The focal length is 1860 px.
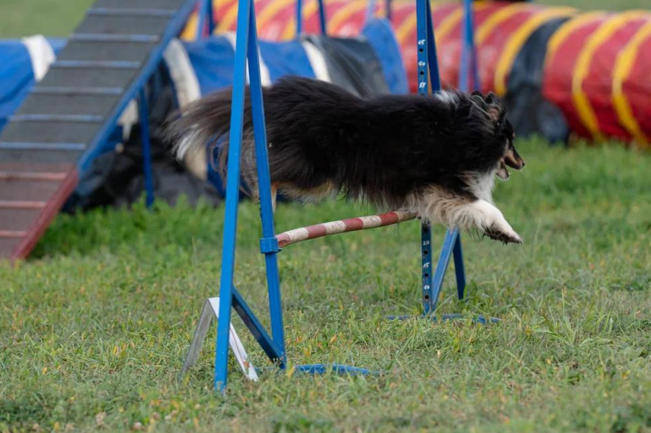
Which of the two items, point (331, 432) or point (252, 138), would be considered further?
point (252, 138)

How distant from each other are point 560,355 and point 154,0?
9610 mm

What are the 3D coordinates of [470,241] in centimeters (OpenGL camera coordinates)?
(115, -20, -1474)

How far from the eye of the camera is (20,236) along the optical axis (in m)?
14.0

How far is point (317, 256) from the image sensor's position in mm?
13554

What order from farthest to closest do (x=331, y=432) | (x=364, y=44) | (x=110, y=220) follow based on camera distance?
(x=364, y=44) → (x=110, y=220) → (x=331, y=432)

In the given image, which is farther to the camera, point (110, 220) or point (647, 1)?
point (647, 1)

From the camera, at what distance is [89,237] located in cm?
1513

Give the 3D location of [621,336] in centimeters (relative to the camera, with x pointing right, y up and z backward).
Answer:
(148, -60, -933)

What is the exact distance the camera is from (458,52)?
23.9 metres

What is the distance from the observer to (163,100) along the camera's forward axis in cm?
1746

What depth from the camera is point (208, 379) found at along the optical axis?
27.0 feet

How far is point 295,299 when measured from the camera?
11187 mm

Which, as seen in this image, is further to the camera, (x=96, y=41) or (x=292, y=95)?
(x=96, y=41)

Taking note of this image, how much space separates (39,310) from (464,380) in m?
3.76

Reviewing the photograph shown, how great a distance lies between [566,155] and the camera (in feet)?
67.0

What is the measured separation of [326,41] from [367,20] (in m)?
2.96

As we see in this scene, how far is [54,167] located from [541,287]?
4841 mm

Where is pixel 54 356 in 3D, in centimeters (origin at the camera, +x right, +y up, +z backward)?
(-131, -68, -899)

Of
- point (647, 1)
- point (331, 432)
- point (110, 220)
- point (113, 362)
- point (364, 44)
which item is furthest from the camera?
point (647, 1)

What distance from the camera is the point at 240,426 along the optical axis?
720 cm

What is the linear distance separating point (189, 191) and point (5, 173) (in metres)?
2.88

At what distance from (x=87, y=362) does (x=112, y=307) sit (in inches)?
84.7
